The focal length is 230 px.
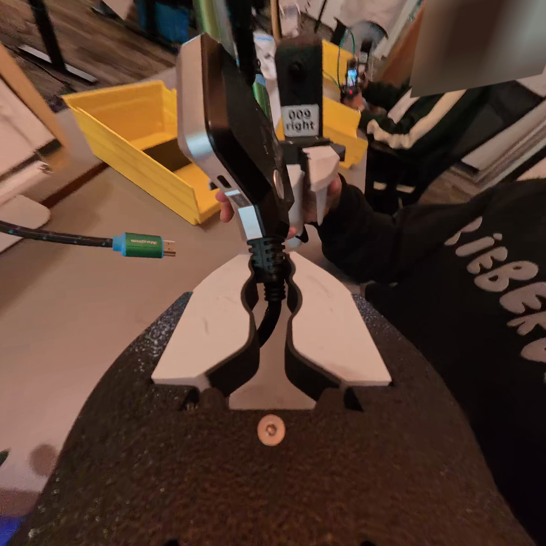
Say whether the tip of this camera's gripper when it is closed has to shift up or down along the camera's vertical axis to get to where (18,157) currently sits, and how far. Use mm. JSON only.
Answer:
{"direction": "up", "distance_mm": 131}

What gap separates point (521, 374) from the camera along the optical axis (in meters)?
0.249

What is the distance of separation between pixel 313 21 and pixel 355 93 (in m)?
4.651

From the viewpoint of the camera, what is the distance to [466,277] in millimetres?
330

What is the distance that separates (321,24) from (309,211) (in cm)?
602.1

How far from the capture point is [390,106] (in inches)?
46.02

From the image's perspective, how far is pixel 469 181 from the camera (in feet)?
10.429

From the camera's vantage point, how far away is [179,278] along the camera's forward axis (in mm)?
386

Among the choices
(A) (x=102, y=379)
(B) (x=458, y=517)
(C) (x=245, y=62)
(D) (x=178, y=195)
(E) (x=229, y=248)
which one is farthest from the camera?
(E) (x=229, y=248)

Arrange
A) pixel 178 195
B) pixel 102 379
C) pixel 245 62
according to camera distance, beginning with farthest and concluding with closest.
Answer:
pixel 178 195 > pixel 245 62 > pixel 102 379

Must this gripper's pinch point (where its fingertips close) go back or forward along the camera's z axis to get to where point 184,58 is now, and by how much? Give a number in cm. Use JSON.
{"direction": "back", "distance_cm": 6.5}

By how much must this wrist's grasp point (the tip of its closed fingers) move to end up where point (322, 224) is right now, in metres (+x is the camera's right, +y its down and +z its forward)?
(0.082, -0.069, 0.234)

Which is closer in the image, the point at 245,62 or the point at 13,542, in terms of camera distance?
the point at 13,542

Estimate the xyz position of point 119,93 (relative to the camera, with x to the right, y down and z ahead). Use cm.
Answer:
(-30.0, -35.2, 44.9)

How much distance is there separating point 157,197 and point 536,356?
1.961 feet

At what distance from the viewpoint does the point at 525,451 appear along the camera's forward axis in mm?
232

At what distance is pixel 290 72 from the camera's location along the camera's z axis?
219mm

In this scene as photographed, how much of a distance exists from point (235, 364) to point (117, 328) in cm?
32.9

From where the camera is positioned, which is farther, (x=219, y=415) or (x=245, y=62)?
(x=245, y=62)

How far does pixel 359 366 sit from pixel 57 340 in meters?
0.381

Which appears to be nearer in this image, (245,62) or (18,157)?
(245,62)

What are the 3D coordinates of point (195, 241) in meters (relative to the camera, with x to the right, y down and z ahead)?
(-0.147, -0.060, 0.435)

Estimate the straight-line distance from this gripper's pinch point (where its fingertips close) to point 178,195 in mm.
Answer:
335

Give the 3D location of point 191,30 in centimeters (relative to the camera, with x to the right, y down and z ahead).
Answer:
(-105.2, -314.5, 296.8)

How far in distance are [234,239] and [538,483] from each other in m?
0.495

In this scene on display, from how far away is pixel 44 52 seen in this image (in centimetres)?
180.4

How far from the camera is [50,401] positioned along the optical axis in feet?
0.857
